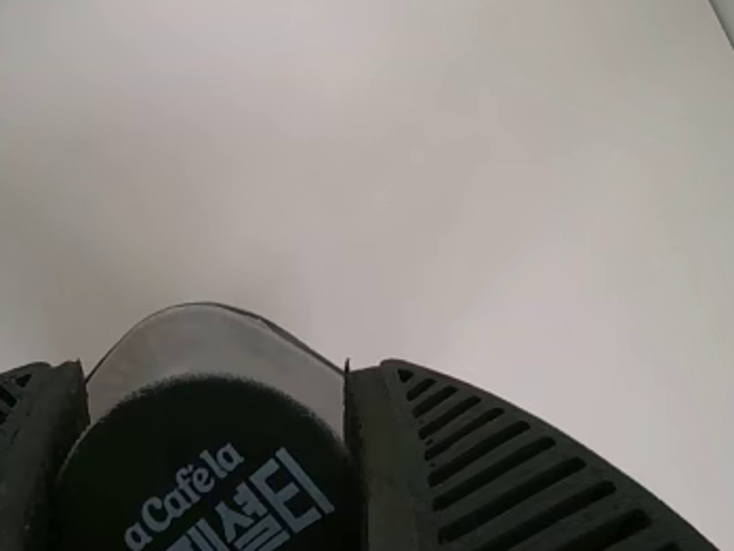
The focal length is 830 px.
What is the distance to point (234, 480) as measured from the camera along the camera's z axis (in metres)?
0.092

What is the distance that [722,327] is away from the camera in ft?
1.005

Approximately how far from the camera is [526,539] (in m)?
0.082

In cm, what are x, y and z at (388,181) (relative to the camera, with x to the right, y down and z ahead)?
(0.7, -3.2, 29.5)

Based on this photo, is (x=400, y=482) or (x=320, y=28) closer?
(x=400, y=482)

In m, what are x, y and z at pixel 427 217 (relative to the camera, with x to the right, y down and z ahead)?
(0.021, -0.020, 0.295)

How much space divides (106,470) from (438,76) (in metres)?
0.243

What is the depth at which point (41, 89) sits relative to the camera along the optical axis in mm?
279

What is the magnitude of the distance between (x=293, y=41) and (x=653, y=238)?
0.483 feet

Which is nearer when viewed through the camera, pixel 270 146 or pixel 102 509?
pixel 102 509

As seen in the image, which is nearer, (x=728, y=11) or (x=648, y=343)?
(x=648, y=343)

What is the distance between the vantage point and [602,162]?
313 mm

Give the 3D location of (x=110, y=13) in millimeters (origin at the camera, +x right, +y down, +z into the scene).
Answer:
(-91, -93, 291)

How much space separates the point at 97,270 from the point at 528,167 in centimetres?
15.6

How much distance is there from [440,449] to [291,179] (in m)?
0.202

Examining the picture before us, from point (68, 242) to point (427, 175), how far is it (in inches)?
4.98

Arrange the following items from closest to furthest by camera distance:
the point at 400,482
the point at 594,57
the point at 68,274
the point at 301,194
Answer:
the point at 400,482 → the point at 68,274 → the point at 301,194 → the point at 594,57

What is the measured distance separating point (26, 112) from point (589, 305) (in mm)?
207

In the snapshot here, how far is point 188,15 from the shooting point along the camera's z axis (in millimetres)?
297

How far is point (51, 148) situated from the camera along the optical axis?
275mm

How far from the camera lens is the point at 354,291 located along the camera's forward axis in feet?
0.928

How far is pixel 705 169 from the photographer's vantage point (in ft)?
1.053

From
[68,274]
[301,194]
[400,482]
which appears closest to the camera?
[400,482]
